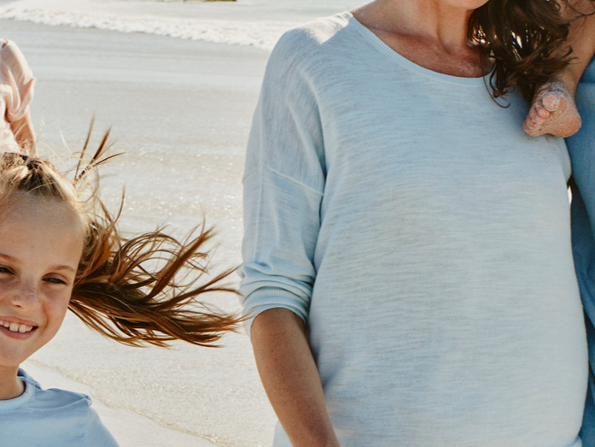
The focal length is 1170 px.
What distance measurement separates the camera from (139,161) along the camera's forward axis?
10110 millimetres

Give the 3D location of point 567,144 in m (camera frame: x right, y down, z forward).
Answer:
(0.53, -0.16, 2.29)

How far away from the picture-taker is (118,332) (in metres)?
2.68

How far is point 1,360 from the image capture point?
6.36ft

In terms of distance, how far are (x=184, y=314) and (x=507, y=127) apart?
0.83 m

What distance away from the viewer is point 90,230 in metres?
2.16

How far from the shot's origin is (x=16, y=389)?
78.7 inches

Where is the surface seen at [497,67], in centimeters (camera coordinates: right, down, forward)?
(36, -28, 210)

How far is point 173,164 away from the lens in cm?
1007

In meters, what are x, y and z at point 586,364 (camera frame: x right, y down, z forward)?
(0.53, 0.26, 2.15)

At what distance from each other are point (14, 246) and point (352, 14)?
731 mm

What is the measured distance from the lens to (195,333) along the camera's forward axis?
2502mm

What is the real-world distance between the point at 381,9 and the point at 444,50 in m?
0.14

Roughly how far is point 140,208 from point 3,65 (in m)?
3.26

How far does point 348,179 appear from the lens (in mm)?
1939

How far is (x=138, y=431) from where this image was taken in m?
4.76

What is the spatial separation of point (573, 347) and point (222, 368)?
11.6 ft
